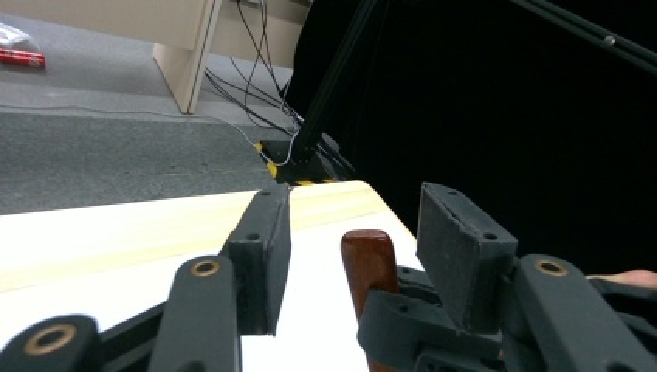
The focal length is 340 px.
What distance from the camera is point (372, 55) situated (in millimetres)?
1402

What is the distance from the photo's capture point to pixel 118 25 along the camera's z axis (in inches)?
50.35

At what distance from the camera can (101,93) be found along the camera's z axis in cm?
152.2

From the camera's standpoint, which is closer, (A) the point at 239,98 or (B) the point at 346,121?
(B) the point at 346,121

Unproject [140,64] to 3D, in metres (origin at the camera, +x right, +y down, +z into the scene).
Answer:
(-1.036, -0.676, 1.845)

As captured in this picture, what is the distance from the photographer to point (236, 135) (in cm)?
173.6

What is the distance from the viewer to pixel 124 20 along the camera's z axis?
4.193 feet

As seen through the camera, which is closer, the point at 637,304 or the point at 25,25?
the point at 637,304

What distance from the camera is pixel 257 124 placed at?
1.907 meters

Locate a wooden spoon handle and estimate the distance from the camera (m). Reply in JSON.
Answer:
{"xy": [369, 264], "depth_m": 0.103}

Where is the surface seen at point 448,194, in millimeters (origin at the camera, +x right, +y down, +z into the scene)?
(35, 2, 97)

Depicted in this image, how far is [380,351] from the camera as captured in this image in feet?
0.341

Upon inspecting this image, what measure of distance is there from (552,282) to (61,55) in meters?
2.130

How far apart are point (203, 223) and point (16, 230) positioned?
0.168 metres

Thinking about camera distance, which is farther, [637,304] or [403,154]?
[403,154]

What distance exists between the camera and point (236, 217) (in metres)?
0.432

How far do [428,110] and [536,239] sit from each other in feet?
1.875

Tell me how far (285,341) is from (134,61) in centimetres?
202.7
